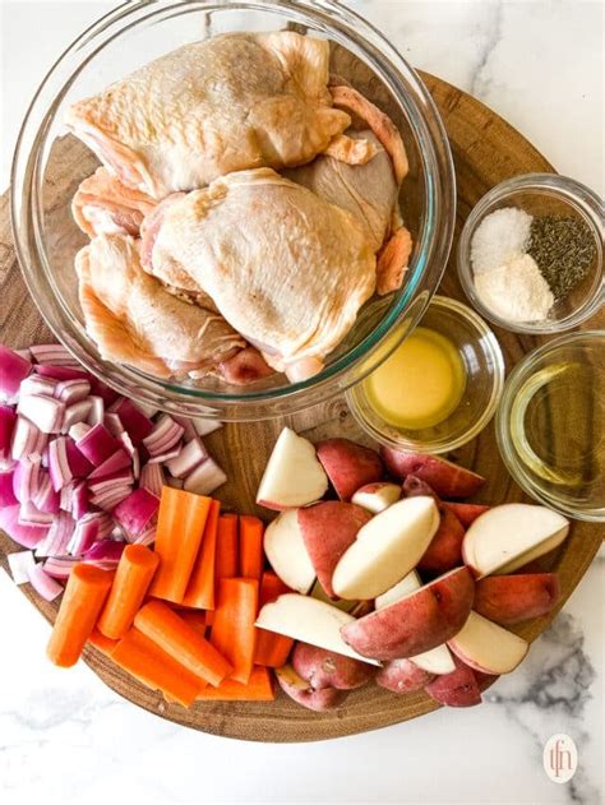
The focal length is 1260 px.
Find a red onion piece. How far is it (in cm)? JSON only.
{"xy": [137, 512], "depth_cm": 67.7}
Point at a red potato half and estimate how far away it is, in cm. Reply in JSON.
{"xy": [415, 619], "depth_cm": 63.4}
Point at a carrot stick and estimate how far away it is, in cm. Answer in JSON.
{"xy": [178, 541], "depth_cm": 67.0}
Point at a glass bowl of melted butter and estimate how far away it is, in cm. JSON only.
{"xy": [434, 383], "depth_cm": 68.8}
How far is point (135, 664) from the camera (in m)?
0.677
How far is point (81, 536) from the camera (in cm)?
67.6
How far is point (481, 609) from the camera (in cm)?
67.0
